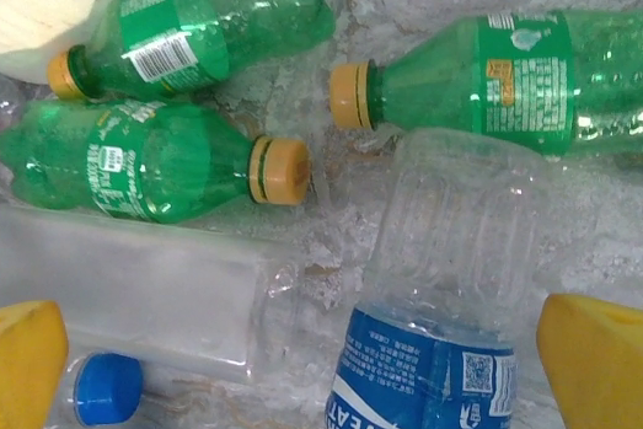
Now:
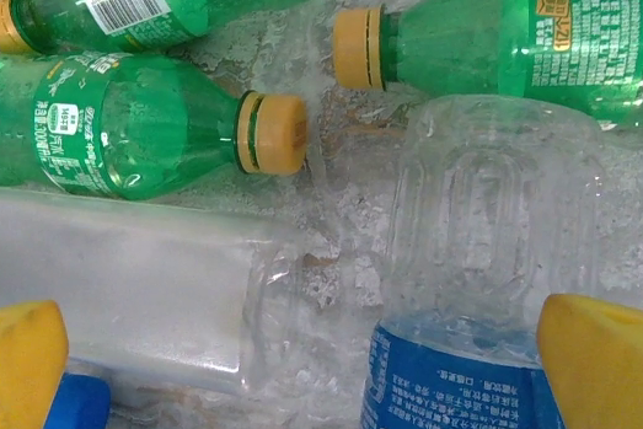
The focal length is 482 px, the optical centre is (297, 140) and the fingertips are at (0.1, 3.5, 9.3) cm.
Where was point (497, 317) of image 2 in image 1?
[457, 307]
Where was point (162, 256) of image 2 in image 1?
[187, 270]
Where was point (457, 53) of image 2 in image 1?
[431, 100]
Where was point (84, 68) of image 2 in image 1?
[127, 117]
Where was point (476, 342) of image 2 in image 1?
[438, 325]
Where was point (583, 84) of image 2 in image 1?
[526, 130]
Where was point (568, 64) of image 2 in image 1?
[513, 115]
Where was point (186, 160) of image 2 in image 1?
[208, 192]
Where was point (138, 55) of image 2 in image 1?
[170, 104]
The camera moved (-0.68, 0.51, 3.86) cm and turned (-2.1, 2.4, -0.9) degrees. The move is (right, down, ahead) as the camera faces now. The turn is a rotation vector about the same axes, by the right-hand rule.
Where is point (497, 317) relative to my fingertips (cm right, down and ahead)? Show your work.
Same point in image 1: (457, 307)
Lens distortion: small
Corrected for the turn = (457, 307) rotated by (2.1, -2.4, 0.9) degrees = (431, 288)
Disparity in x = 431 − 497 = -66 px
Pixels from centre = 431 − 297 = 134 px
Depth = (focal length × move right − pixels from centre × move ahead) / disparity = (482 × (-0.68) − 134 × 3.86) / (-66) = (-327.76 − 517.24) / (-66) = -845 / (-66) = 12.8 cm
Right of the camera = (x − centre x) × depth / focal length = (497 − 297) × 12.8 / 482 = 5.3 cm
Down from the camera = (y − centre y) × depth / focal length = (317 − 140) × 12.8 / 482 = 4.7 cm
From the fingertips = (right, down, depth) − fingertips = (5.3, 4.7, 12.8) − (0.1, 3.5, 9.3) = (5.2, 1.2, 3.5) cm
Is that point where the fingertips would close? no
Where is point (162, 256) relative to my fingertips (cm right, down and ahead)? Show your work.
Same point in image 1: (187, 270)
Lens distortion: too large to triangulate
Estimated depth ≈ 15.8 cm
Right of the camera = (x − centre x) × depth / focal length = (162 − 297) × 15.8 / 482 = -4.4 cm
Down from the camera = (y − centre y) × depth / focal length = (256 − 140) × 15.8 / 482 = 3.8 cm
From the fingertips = (right, down, depth) − fingertips = (-4.4, 3.8, 15.8) − (0.1, 3.5, 9.3) = (-4.5, 0.3, 6.5) cm
Is that point where the fingertips would close? no
